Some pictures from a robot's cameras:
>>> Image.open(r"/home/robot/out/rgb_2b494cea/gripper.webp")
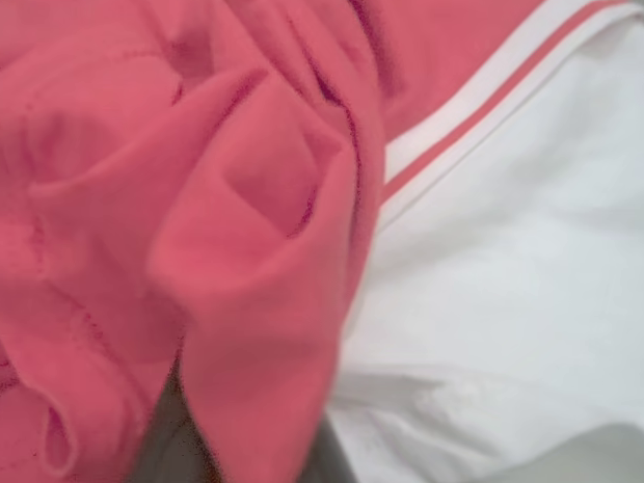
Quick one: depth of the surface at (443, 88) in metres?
0.143m
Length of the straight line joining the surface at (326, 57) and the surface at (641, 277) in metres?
0.085m
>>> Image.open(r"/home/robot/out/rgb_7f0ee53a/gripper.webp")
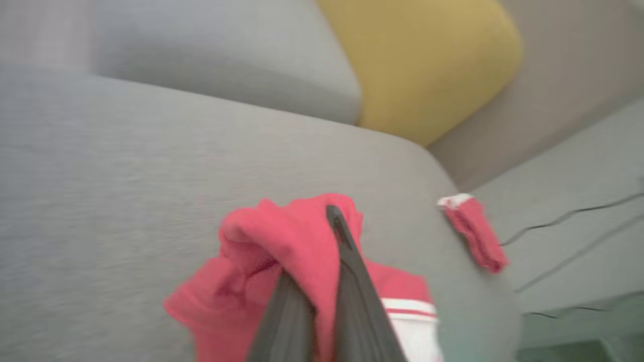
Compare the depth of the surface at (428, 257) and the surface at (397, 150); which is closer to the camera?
The surface at (428, 257)
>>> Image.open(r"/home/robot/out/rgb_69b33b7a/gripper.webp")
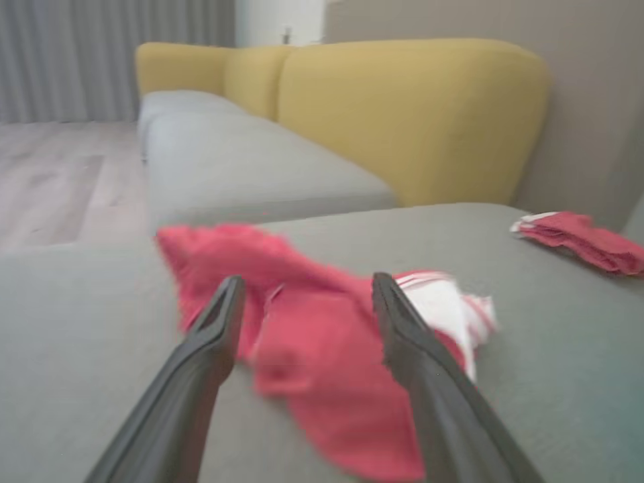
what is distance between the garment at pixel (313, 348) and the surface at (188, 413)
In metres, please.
0.134m
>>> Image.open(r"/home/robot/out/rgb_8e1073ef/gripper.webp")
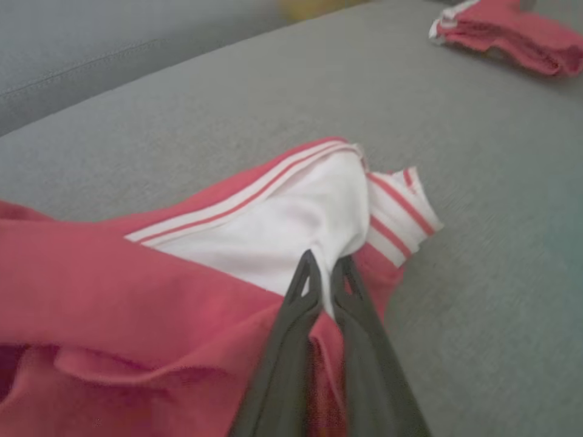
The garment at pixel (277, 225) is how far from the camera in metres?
0.133m
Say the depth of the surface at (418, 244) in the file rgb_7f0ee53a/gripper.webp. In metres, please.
0.363m
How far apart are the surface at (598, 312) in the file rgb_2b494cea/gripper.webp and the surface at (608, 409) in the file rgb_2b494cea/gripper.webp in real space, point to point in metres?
0.021m
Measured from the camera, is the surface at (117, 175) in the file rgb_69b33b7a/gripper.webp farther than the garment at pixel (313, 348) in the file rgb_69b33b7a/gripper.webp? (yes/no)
Yes
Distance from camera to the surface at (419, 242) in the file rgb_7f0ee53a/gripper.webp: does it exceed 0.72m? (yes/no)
No
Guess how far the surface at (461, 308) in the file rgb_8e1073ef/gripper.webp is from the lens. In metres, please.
0.149m
